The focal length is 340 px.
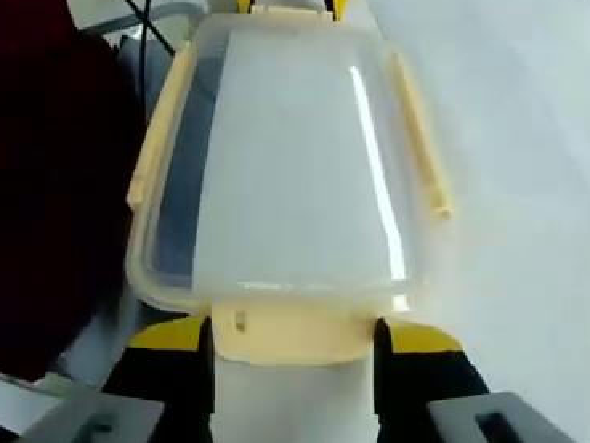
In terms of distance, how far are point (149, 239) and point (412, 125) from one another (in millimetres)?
144

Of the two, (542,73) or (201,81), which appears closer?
(201,81)

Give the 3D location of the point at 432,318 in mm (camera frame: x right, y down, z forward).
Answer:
(62, 46, 143)

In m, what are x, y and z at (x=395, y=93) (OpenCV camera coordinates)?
(0.061, -0.075, 0.188)

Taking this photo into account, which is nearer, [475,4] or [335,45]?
[335,45]

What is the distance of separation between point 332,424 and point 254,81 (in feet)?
0.572

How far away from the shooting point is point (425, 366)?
8.3cm

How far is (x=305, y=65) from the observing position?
0.189 m

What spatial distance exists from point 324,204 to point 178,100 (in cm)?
9.6

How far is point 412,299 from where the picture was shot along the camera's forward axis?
135mm

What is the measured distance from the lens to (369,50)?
0.206 m

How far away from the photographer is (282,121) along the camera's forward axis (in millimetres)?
166

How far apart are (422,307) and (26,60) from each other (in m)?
0.289

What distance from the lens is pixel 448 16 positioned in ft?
0.913

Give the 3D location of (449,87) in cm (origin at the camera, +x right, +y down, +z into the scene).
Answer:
(11.6, -9.7, 22.0)

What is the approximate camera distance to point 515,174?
0.190 meters

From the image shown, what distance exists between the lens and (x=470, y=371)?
0.077 m

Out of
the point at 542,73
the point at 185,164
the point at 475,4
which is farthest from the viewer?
the point at 475,4

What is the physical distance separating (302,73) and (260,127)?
0.051m

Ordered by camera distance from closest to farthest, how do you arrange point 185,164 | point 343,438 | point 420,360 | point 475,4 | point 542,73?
point 420,360 → point 343,438 → point 185,164 → point 542,73 → point 475,4

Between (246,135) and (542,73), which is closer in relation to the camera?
(246,135)

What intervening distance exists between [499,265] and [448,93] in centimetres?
13.0

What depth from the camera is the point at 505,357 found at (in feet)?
0.446
